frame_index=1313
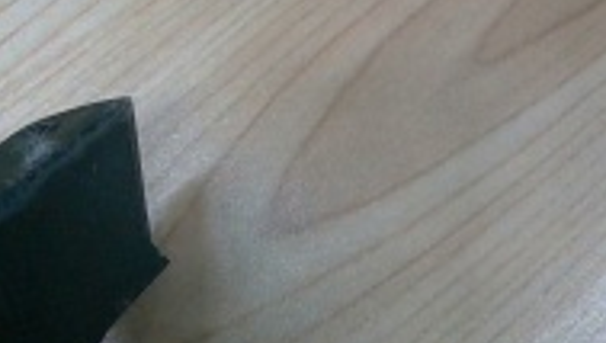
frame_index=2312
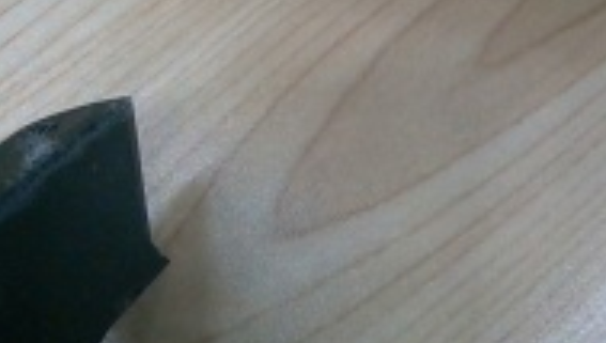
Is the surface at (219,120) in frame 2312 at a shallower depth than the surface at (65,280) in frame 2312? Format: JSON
{"value": false}
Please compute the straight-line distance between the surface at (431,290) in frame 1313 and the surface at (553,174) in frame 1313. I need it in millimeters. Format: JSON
{"value_mm": 25}
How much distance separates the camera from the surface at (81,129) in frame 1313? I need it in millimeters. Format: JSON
{"value_mm": 80}
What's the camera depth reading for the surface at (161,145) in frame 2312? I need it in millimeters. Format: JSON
{"value_mm": 110}
